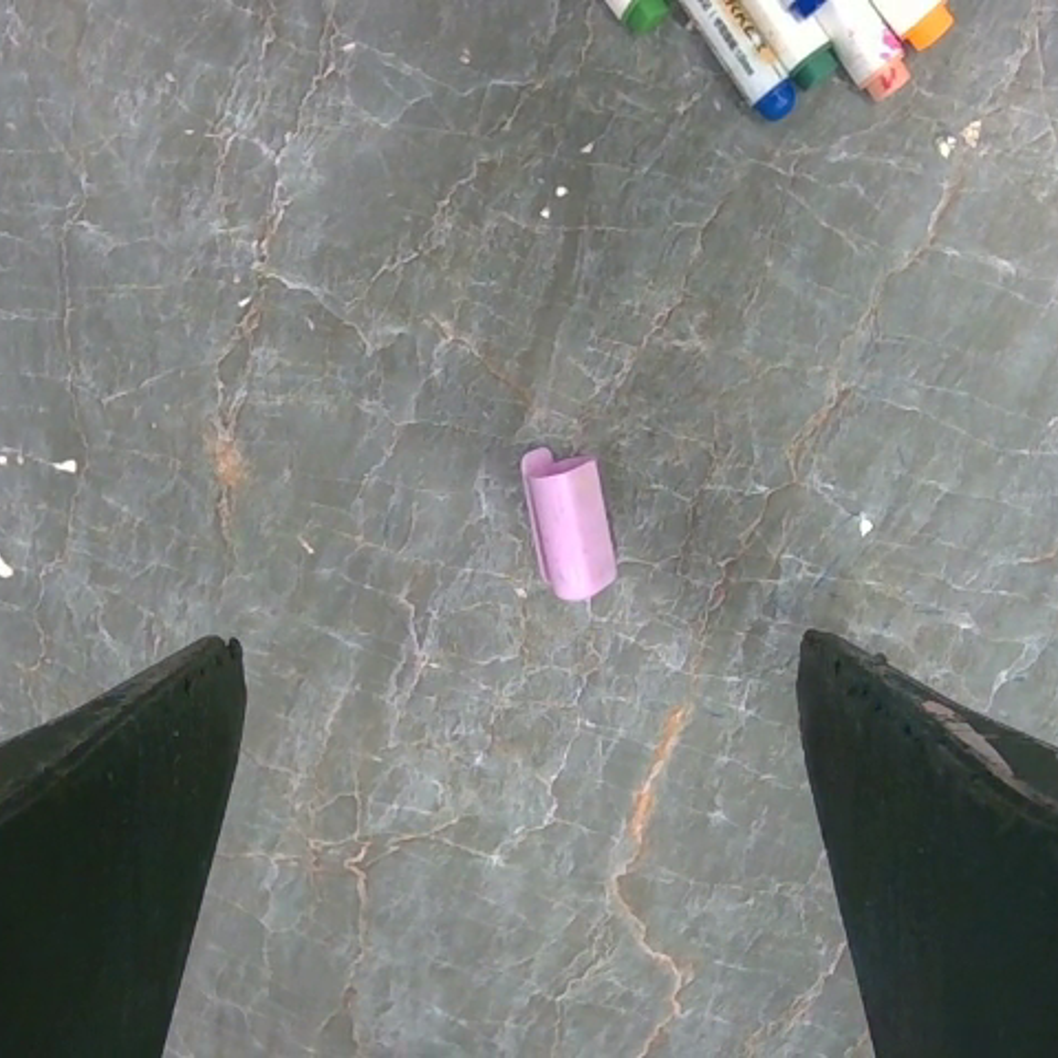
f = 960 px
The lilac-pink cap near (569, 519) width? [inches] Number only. 0.9
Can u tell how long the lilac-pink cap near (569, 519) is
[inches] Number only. 1.6
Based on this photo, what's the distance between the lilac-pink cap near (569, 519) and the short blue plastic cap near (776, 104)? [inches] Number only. 4.9
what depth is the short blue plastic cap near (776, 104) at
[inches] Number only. 9.8
